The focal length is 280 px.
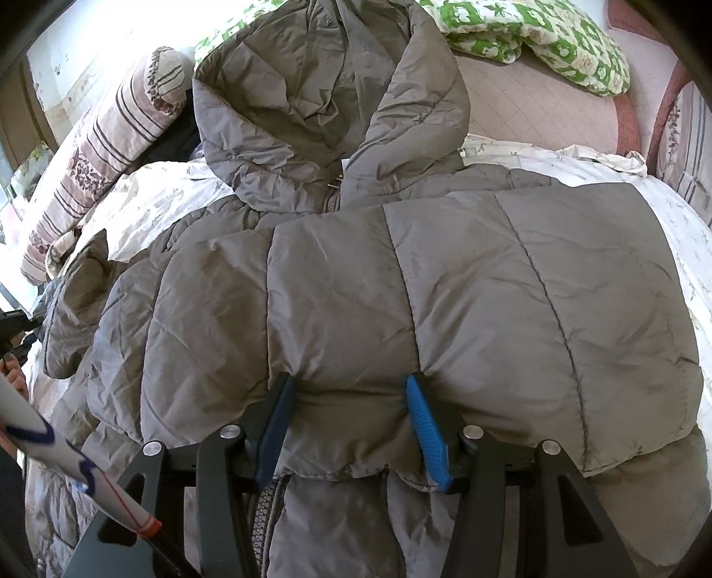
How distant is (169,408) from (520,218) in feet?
0.705

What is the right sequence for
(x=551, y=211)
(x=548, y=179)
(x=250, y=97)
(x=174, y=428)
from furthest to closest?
(x=250, y=97) → (x=548, y=179) → (x=551, y=211) → (x=174, y=428)

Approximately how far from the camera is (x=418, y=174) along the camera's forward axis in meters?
0.215

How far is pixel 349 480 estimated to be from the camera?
0.091 m

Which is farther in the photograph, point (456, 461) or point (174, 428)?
point (174, 428)

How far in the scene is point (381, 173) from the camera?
0.696 ft

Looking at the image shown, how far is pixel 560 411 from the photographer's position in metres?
0.080

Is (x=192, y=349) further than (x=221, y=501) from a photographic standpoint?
Yes

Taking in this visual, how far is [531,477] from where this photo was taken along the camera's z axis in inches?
2.13

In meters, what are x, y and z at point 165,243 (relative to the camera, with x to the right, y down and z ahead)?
(-0.206, -0.053, 0.243)

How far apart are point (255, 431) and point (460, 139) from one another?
0.271 m

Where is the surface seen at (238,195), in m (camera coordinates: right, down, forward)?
(-0.124, -0.101, 0.262)

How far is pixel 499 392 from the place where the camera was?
9.3 cm

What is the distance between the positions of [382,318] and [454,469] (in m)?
0.075

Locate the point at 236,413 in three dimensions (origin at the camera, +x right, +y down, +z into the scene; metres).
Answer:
(-0.052, 0.053, 0.101)

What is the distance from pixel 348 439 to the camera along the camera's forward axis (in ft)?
0.314

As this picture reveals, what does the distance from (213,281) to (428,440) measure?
0.129 m

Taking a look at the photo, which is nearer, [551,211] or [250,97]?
[551,211]

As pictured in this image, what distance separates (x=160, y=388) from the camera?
0.326ft

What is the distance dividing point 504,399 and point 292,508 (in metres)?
0.099

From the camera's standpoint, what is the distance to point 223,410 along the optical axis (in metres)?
0.100

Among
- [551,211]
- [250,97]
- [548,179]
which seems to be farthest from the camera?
[250,97]

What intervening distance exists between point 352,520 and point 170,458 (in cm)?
7.2
